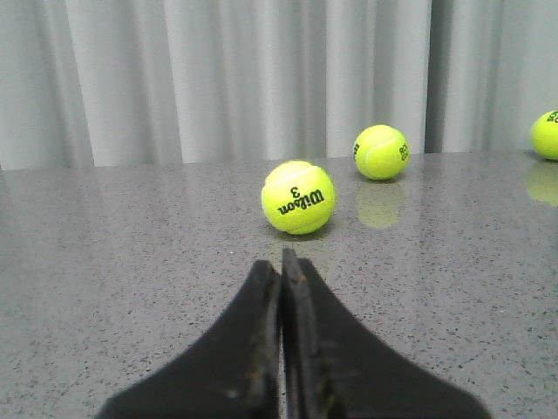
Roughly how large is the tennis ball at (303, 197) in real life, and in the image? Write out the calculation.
Physical size ≈ 6.6 cm
Opposite edges: (261, 197), (335, 197)
Size in pixels = 335 - 261 = 74 px
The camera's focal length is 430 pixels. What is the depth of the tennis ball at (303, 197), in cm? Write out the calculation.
Depth = focal length × physical size / size in pixels = 430 × 6.6 / 74 = 38.4 cm
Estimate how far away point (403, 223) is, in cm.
40.8
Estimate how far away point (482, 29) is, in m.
0.606
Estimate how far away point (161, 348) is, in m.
0.258
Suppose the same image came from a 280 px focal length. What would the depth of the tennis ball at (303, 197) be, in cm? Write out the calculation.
Depth = focal length × physical size / size in pixels = 280 × 6.6 / 74 = 25.0 cm
